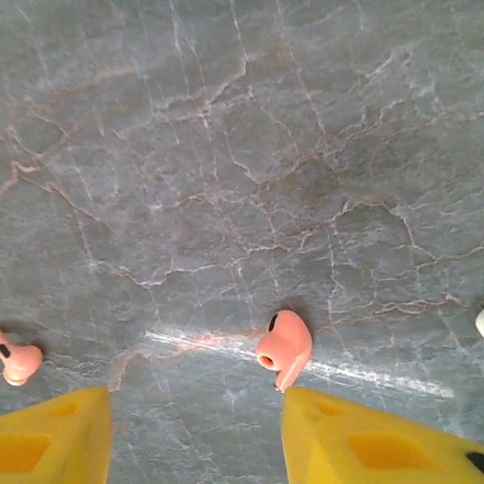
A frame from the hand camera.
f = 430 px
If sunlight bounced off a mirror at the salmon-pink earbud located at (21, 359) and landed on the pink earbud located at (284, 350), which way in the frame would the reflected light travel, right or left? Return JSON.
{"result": "right"}
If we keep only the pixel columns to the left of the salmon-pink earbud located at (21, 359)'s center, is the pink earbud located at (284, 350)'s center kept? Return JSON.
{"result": "no"}
